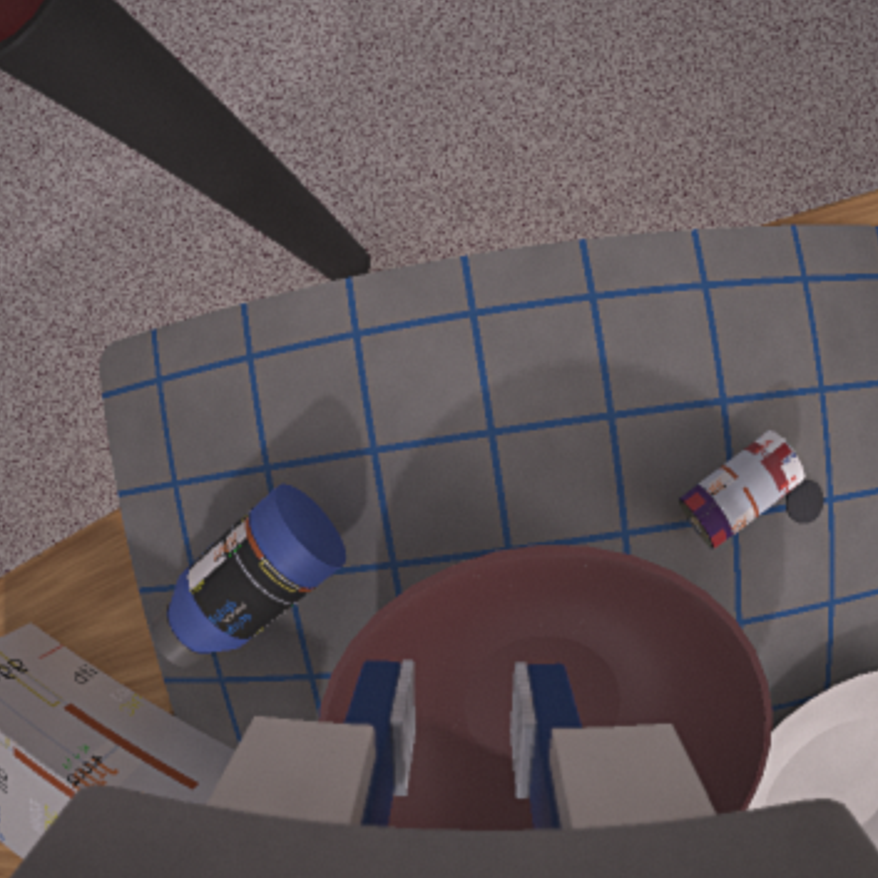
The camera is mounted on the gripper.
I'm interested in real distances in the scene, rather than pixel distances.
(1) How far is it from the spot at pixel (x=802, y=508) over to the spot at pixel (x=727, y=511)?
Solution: about 0.05 meters
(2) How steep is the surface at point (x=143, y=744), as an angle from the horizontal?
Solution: about 90°
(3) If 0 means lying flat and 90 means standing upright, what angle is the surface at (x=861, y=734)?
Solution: about 0°
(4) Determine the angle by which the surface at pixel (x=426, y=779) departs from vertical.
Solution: about 49°
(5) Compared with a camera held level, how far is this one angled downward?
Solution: about 83°
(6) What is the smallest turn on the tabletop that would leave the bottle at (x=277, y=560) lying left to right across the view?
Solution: about 39°
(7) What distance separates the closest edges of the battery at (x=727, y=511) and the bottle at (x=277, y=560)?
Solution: about 0.14 meters
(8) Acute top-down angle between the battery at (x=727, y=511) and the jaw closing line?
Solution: about 37°
